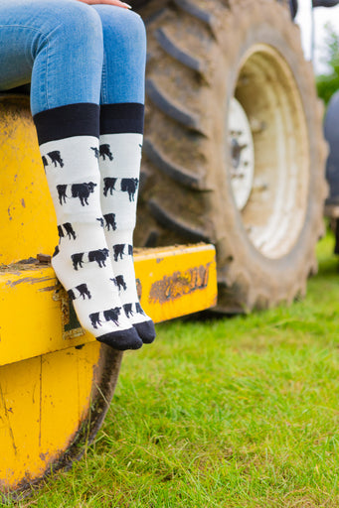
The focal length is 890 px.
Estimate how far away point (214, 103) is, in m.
2.681
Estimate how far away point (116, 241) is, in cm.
175.7
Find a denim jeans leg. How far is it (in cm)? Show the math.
Position in the image: (122, 56)
Edge pixels: (119, 7), (124, 102)
Apparent size = √((124 − 119)² + (102 − 7)²) = 95 px
Physical size ≈ 19.1 cm
Depth = focal length × physical size / apparent size = 890 × 19.1 / 95 = 178.9 cm
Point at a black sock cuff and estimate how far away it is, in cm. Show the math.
Position in the image: (68, 122)
Edge pixels: (36, 128), (98, 116)
Apparent size = √((98 − 36)² + (128 − 116)²) = 63 px
Physical size ≈ 11.7 cm
Depth = focal length × physical size / apparent size = 890 × 11.7 / 63 = 165.3 cm
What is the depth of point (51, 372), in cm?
184.7
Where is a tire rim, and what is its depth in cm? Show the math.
Position in the image: (270, 149)
Edge pixels: (260, 44), (274, 258)
Apparent size = √((274 − 260)² + (258 − 44)²) = 214 px
Physical size ≈ 83.2 cm
Depth = focal length × physical size / apparent size = 890 × 83.2 / 214 = 346.0 cm
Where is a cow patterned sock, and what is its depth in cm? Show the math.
Position in the image: (82, 221)
Edge pixels: (62, 106), (105, 342)
Apparent size = √((105 − 62)² + (342 − 106)²) = 240 px
Physical size ≈ 44.4 cm
Depth = focal length × physical size / apparent size = 890 × 44.4 / 240 = 164.7 cm
